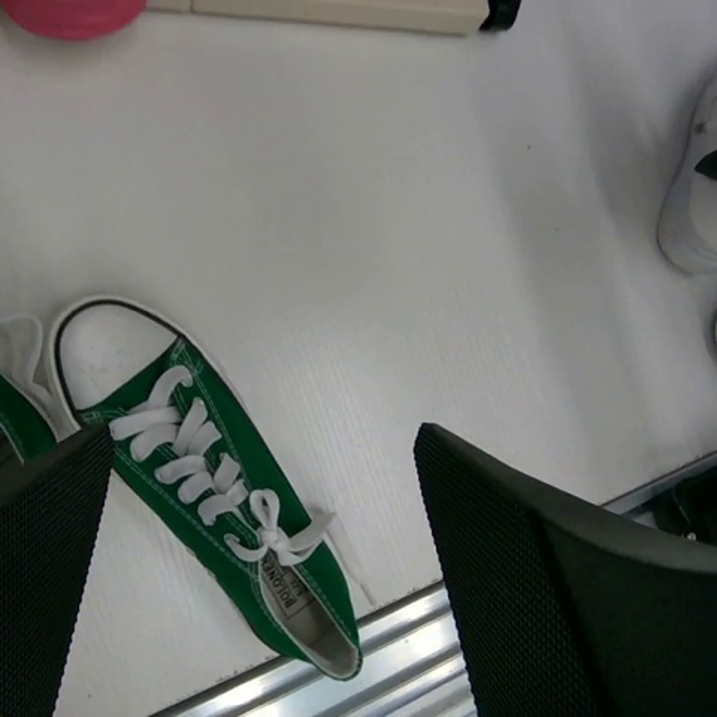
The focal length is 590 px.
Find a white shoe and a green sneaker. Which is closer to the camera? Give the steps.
White shoe: at (704, 230), depth ≈ 47.3 cm
Green sneaker: at (127, 372), depth ≈ 32.7 cm
Comparison: 32.7 < 47.3
Closer to the camera: green sneaker
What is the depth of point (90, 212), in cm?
37.4
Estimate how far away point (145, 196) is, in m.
0.39
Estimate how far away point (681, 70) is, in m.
0.54
